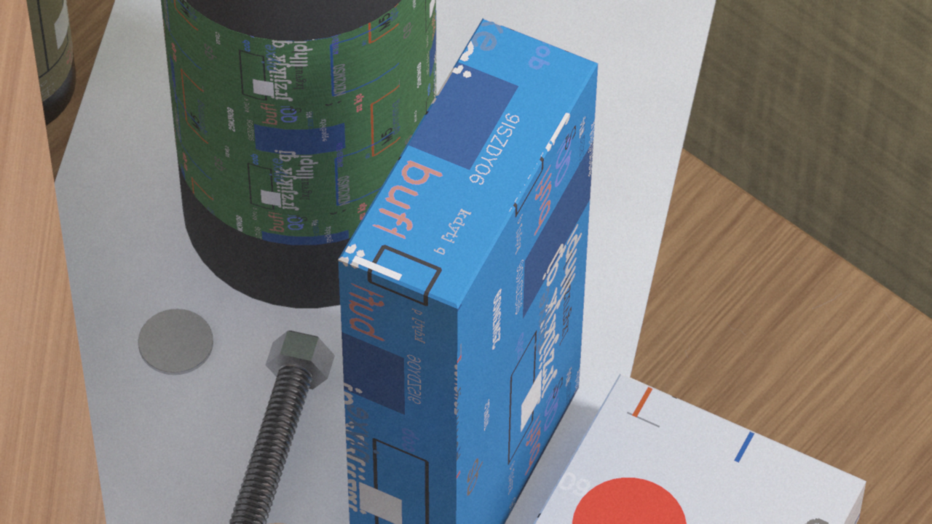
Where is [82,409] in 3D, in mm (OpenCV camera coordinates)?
(-102, 39, 1014)

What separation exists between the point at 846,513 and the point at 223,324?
22.4 cm

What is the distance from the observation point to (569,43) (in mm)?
1362

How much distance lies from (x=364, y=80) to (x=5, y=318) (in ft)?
1.152

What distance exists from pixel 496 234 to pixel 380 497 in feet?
0.447

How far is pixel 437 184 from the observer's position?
3.618 feet

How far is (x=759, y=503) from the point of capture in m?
1.232

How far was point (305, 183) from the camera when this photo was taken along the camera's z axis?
1.237 m

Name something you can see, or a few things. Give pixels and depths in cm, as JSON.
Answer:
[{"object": "bolt", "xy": [280, 420], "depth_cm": 126.1}]

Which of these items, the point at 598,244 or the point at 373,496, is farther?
the point at 598,244

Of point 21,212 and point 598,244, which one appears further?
point 598,244

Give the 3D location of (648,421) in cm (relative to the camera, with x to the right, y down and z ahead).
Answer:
(5.9, 5.2, 124.8)

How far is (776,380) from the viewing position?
4.233ft

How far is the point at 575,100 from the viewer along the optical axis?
111.9 centimetres

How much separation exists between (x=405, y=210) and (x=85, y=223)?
25.0 cm

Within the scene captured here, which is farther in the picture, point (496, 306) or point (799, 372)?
point (799, 372)

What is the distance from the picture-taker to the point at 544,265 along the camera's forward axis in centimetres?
116.3

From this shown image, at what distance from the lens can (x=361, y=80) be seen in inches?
47.16
